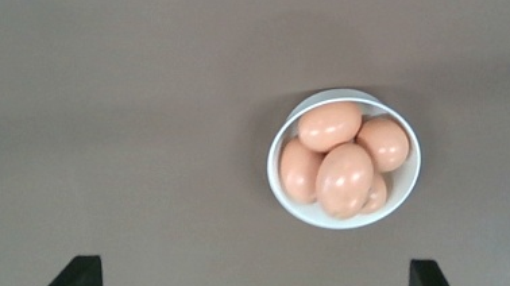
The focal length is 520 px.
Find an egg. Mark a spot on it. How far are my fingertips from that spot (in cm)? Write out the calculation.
Where the fingertips would meet: pixel (260, 270), depth ~ 16.4 cm
Egg: pixel (332, 124), depth ~ 39.0 cm
Forward = object depth - fingertip depth = 39.0 - 16.4 = 22.6 cm
Right of the fingertips ~ 3.9 cm
Down from the fingertips ~ -2.7 cm
Straight-line distance = sqrt(forward**2 + right**2 + down**2) = sqrt(22.6**2 + 3.9**2 + (-2.7)**2) = 23.1 cm
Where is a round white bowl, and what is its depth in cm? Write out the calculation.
Location: (404, 178)
Edge pixels: (305, 220), (382, 104)
Span in the image = sqrt((382 - 305)**2 + (220 - 104)**2) = 139 px
True span ~ 11.2 cm
Depth = focal length * true span / span in the image = 520 * 11.2 / 139 = 41.9 cm
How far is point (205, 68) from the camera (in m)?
0.419
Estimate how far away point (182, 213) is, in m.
0.475
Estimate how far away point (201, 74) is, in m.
0.421
